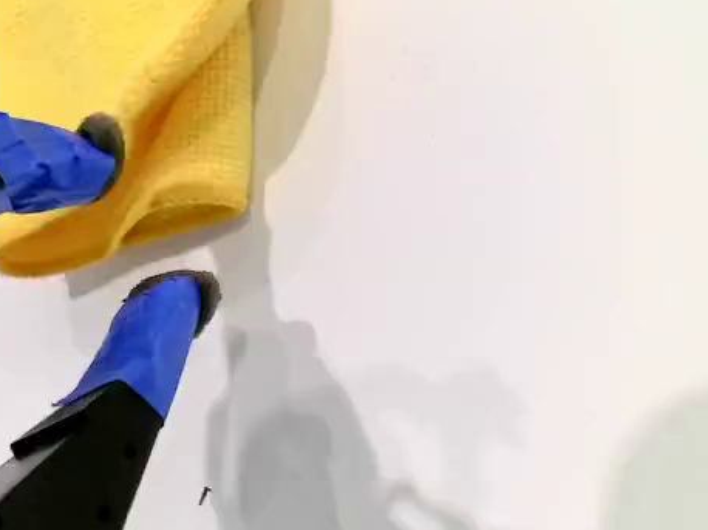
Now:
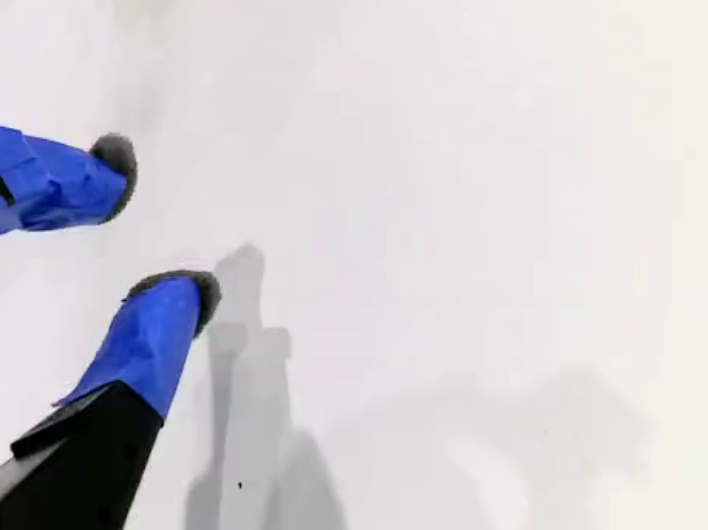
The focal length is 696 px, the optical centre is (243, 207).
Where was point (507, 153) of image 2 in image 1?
[492, 233]
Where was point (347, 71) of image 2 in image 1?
[316, 162]
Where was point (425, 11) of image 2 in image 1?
[381, 102]
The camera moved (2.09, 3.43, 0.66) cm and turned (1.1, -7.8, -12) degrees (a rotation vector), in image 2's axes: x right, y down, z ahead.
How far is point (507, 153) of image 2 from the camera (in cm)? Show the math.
Same point in image 1: (492, 233)
Lens distortion: small
Without the rotation = (492, 233) rotated by (-1.1, 7.8, 12) degrees = (592, 313)
Disparity in y = 313 - 153 = 160 px
Pixels from centre = 313 - 207 = 106 px
Depth = (focal length × move down - pixels from centre × move ahead) / disparity = (696 × 3.43 - 106 × 0.66) / 160 = (2387.28 - 69.96) / 160 = 2317.32 / 160 = 14.5 cm
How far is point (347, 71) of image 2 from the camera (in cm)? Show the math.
Same point in image 1: (316, 162)
Lens distortion: small
Without the rotation = (316, 162) rotated by (-1.1, 7.8, 12) degrees = (420, 201)
Disparity in y = 201 - 71 = 130 px
Pixels from centre = 201 - 207 = -6 px
Depth = (focal length × move down - pixels from centre × move ahead) / disparity = (696 × 3.43 - (-6) × 0.66) / 130 = (2387.28 - (-3.96)) / 130 = 2391.24 / 130 = 18.4 cm
